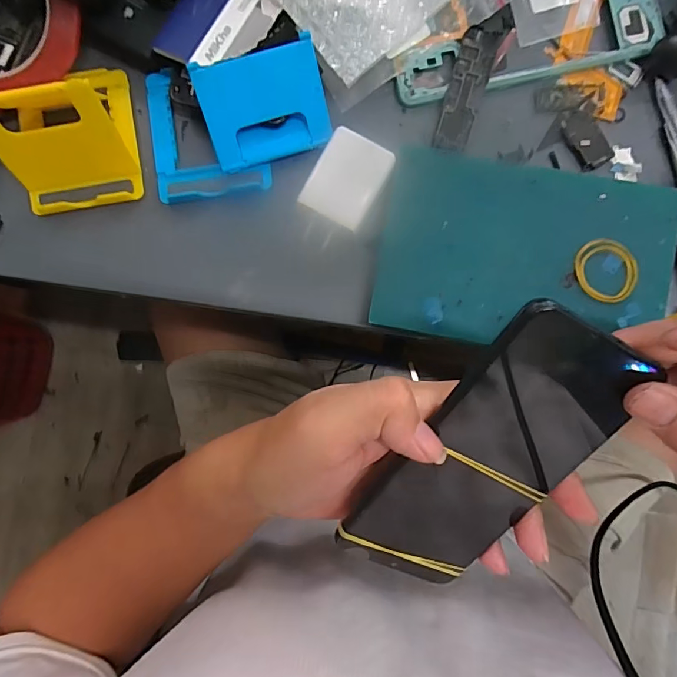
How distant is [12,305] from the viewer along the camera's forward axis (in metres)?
1.04

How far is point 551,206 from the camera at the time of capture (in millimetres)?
260

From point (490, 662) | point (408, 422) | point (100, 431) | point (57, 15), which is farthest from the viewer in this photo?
point (100, 431)

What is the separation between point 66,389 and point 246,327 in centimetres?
61.9

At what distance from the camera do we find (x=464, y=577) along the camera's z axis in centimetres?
29.8

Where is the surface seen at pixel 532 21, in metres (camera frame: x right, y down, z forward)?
(0.120, -0.195, 0.279)

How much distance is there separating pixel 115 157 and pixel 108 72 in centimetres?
5.9

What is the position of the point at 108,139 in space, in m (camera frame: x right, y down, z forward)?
(-0.132, -0.114, 0.259)

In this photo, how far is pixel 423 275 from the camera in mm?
262

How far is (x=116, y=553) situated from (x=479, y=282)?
0.28 metres

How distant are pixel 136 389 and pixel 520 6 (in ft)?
3.18

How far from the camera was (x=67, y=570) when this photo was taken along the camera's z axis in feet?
0.95

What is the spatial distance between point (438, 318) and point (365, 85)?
0.497 feet

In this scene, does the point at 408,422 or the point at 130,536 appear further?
the point at 130,536

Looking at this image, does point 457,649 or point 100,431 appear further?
point 100,431

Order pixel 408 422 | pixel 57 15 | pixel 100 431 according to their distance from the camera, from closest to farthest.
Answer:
pixel 408 422, pixel 57 15, pixel 100 431

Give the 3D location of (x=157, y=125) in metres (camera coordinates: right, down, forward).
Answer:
(-0.113, -0.133, 0.281)

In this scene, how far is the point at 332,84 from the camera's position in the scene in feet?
0.92

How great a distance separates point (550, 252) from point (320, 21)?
0.19 meters

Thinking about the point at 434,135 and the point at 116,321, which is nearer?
the point at 434,135

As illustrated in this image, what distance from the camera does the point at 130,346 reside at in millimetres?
1011

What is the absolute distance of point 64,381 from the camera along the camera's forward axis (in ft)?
3.26

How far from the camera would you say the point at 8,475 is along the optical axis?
0.96 metres
